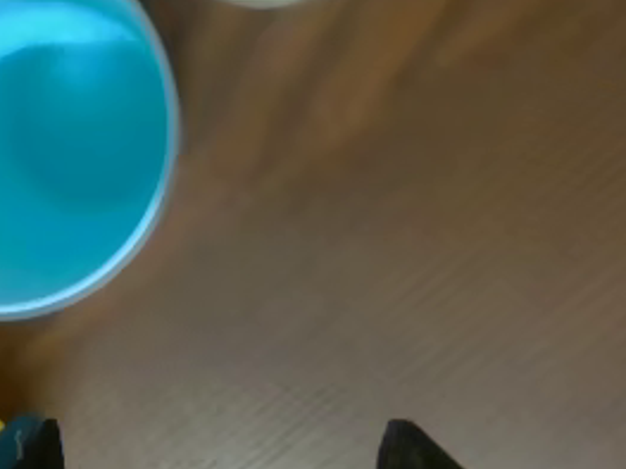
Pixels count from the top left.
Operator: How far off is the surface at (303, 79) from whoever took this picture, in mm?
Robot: about 223 millimetres
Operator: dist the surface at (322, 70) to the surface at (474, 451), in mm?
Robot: about 121 millimetres
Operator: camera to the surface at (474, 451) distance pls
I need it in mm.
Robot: about 240 millimetres
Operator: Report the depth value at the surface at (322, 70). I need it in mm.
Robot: about 223 millimetres
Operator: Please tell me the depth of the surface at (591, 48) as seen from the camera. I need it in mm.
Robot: about 226 millimetres
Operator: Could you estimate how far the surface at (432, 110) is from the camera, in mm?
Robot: about 226 millimetres
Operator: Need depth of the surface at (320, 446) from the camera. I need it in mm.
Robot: about 238 millimetres
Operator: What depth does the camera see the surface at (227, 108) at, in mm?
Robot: about 223 millimetres
